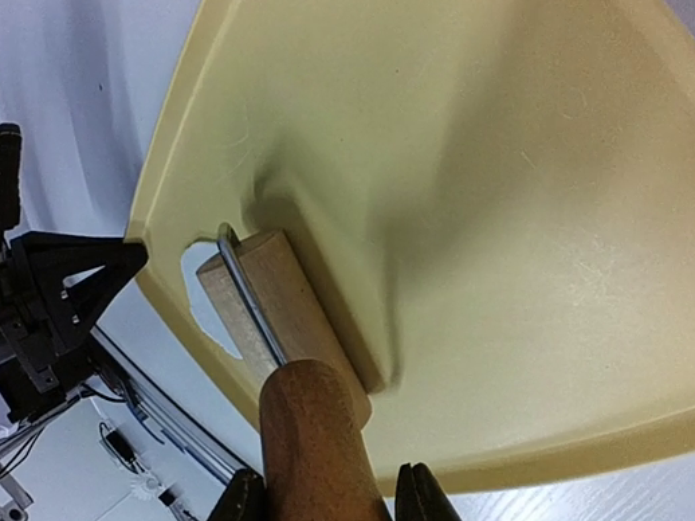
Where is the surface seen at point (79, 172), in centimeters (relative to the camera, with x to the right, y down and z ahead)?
(-19.4, -6.3, 29.3)

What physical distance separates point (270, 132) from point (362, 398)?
0.118 meters

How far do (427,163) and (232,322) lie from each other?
101 millimetres

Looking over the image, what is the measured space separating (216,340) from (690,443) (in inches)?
9.03

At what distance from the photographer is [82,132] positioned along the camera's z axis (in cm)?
26.1

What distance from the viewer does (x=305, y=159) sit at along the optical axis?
0.510ft

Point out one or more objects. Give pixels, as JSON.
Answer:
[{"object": "dough", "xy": [203, 314]}]

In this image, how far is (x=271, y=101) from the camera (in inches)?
5.95

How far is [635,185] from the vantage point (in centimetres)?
9.5

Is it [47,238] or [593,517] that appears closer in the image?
[593,517]

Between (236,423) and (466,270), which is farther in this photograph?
(236,423)

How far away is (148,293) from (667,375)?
0.290 meters

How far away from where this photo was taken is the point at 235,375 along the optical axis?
28.9 cm

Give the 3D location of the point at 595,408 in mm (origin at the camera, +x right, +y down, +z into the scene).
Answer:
(82, 49, 133)

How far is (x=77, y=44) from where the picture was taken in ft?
0.711

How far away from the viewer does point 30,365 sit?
0.217m

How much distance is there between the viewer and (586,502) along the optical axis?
0.158 metres

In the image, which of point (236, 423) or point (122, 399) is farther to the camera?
point (122, 399)
